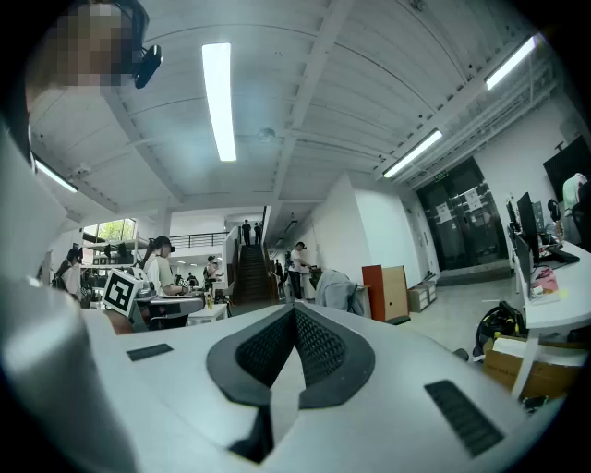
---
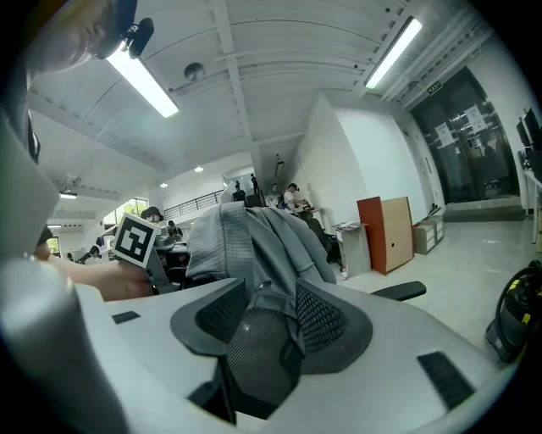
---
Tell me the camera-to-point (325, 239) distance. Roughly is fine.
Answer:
1.9 m
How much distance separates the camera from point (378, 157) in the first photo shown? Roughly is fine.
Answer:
2.3 m
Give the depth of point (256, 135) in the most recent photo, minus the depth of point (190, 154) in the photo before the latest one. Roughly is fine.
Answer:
0.9 m
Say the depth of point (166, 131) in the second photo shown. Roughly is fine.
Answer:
1.6 m
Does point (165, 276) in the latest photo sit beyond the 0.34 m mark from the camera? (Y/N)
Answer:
N
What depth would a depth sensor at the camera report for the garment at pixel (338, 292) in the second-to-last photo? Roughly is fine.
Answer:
0.5 m
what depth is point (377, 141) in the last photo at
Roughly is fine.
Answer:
1.5 m
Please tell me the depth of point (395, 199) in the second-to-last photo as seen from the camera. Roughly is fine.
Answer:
2.8 m
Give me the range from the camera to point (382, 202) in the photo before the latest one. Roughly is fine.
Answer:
2.7 m
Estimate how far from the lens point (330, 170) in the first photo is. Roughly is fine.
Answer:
2.6 m
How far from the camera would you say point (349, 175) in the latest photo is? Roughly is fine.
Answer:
1.7 m
